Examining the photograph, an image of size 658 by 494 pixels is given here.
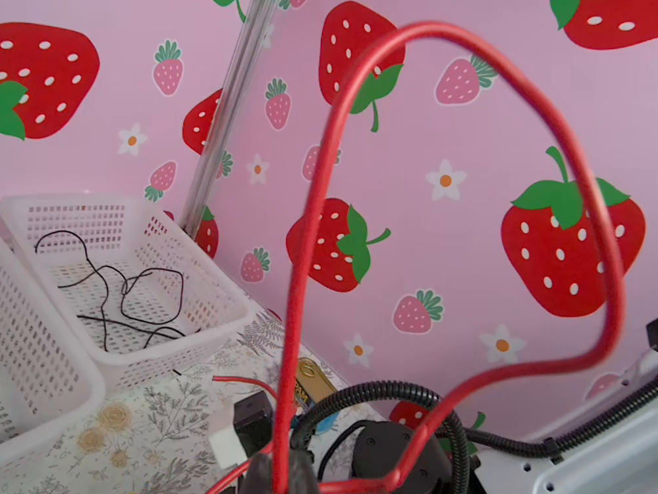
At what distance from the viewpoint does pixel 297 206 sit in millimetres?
888

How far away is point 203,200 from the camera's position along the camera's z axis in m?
1.008

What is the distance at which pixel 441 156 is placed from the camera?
73.8cm

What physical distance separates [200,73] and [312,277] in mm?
443

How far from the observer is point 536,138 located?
0.670m

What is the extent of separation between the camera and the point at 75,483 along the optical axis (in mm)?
451

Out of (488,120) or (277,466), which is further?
(488,120)

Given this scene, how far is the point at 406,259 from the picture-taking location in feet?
2.589

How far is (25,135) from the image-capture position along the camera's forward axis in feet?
2.052

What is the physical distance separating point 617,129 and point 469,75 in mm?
207

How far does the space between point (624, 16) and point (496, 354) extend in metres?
0.474

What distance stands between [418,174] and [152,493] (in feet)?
1.888

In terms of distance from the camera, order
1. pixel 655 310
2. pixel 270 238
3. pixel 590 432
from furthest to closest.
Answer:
pixel 270 238 > pixel 655 310 > pixel 590 432

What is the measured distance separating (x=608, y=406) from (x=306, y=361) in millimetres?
440

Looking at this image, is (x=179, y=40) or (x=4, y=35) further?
(x=179, y=40)

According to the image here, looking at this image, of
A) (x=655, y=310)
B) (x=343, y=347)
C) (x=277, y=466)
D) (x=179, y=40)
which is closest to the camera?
(x=277, y=466)

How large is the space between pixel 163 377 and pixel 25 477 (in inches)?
7.82

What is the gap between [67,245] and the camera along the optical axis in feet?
2.301

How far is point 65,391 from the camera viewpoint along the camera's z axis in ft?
1.463

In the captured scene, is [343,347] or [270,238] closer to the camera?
[343,347]

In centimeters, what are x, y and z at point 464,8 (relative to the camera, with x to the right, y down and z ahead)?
(20.4, -34.5, 68.8)

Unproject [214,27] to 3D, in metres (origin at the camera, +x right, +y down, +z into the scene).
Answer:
(-0.225, -0.397, 0.811)

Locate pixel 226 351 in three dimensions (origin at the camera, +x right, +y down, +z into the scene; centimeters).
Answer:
(-17.5, 16.1, 72.4)
